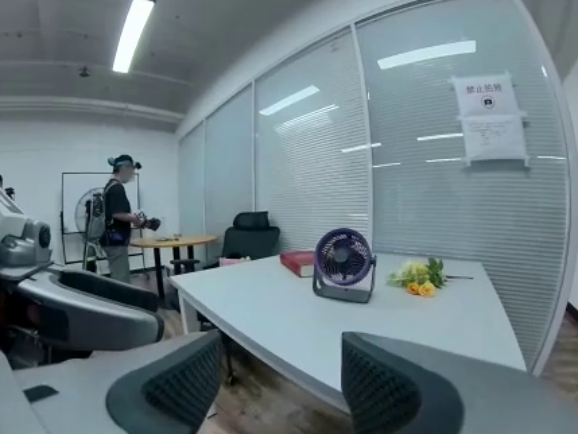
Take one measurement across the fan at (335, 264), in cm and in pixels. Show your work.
Actual span ≈ 16.6 cm
Opposite edges: (314, 263), (374, 266)
Span in the image = √((374 - 314)² + (266 - 263)²) = 60 px
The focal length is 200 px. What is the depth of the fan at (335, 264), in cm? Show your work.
Depth = focal length × actual span / span in the image = 200 × 16.6 / 60 = 55.3 cm
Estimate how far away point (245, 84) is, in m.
1.937
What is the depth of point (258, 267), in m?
0.933
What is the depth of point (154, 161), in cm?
331.8
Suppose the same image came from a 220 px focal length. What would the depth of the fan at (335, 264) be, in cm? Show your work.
Depth = focal length × actual span / span in the image = 220 × 16.6 / 60 = 60.9 cm
